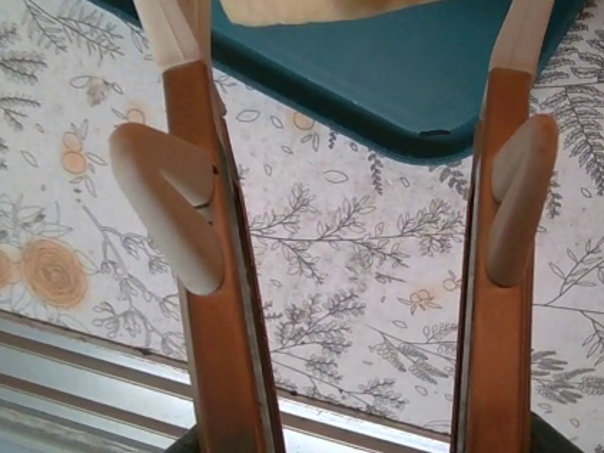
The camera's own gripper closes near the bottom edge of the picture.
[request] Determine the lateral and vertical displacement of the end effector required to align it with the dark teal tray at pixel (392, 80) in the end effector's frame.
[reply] 0.012 m right, 0.035 m up
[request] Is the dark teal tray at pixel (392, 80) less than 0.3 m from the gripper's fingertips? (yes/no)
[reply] Yes
